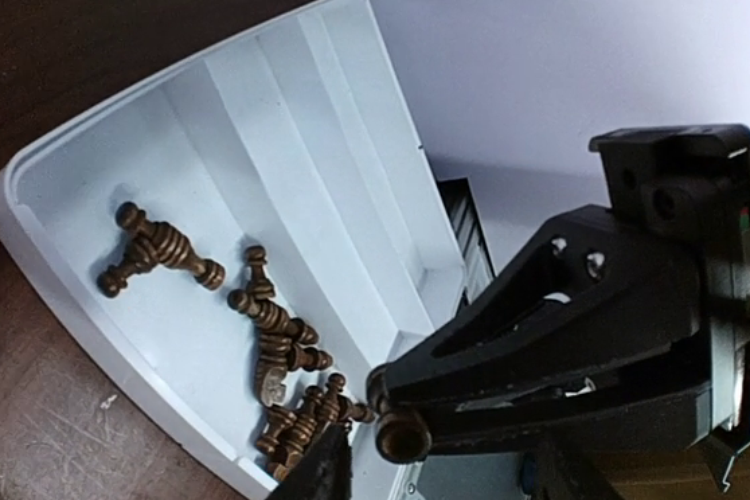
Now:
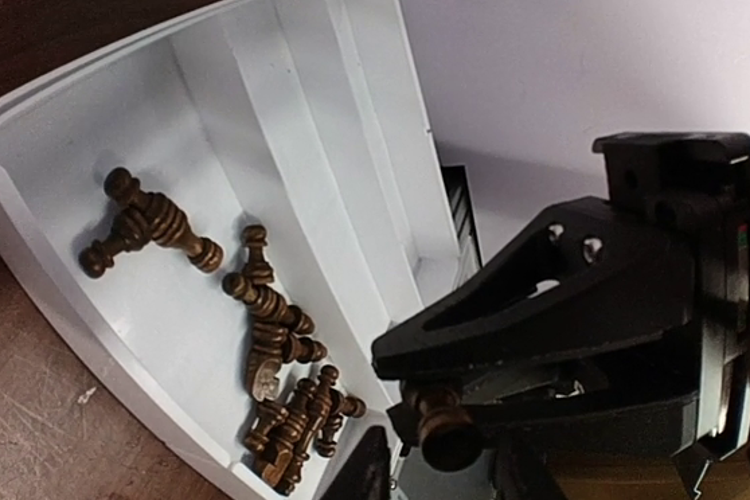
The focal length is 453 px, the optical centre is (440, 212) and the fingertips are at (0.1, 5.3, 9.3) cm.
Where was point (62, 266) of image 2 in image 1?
[84, 289]
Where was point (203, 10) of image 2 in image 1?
[193, 57]
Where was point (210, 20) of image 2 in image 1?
[200, 66]
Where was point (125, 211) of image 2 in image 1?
[135, 239]
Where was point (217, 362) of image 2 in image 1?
[226, 371]
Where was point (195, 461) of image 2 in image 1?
[211, 462]
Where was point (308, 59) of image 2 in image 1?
[296, 92]
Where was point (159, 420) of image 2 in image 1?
[176, 424]
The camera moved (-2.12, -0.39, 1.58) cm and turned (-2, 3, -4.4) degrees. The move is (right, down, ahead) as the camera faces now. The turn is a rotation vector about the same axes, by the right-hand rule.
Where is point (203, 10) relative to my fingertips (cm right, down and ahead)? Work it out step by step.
Match in image 1: (193, 57)
Lens distortion: too large to triangulate
Depth by eye ≈ 12.9 cm
Right of the camera ≈ -8.1 cm
Down from the camera ≈ -6.9 cm
From the fingertips = (right, down, depth) - fingertips = (-8.1, -6.9, 12.9) - (0.1, 5.3, 9.3) = (-8.2, -12.2, 3.6) cm
Would closing now pinch that exact spot? no
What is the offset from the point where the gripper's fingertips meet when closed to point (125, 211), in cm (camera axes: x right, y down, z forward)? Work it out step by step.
Match in image 1: (135, 239)
Lens distortion: too large to triangulate
Depth by eye ≈ 13.0 cm
Right of the camera ≈ -10.8 cm
Down from the camera ≈ 0.0 cm
From the fingertips = (right, down, depth) - fingertips = (-10.8, 0.0, 13.0) - (0.1, 5.3, 9.3) = (-10.9, -5.3, 3.7) cm
Would closing now pinch that exact spot? no
